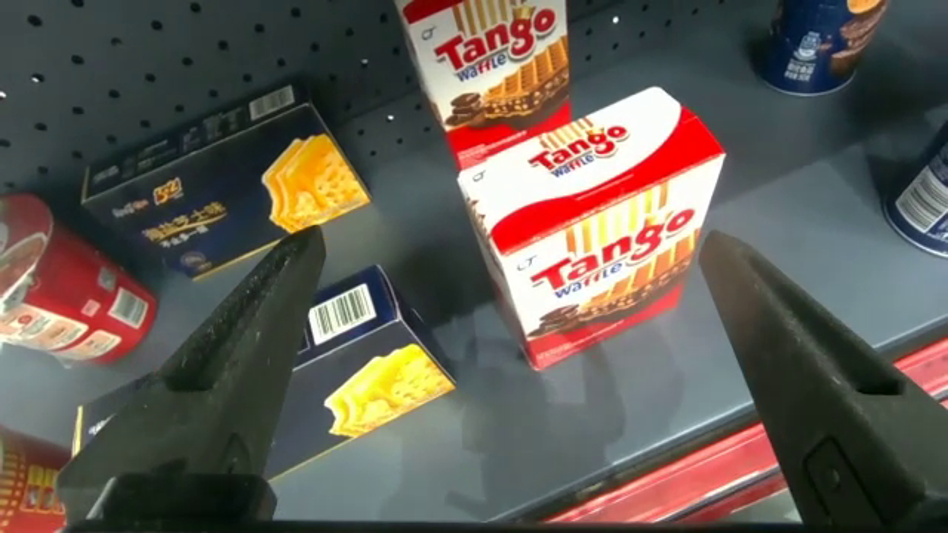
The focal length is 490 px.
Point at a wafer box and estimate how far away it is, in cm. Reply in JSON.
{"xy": [242, 178], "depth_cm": 33.4}
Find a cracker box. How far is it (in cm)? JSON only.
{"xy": [587, 200], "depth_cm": 18.6}
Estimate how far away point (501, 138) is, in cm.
37.3
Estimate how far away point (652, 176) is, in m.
0.19
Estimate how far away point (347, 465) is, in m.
0.30
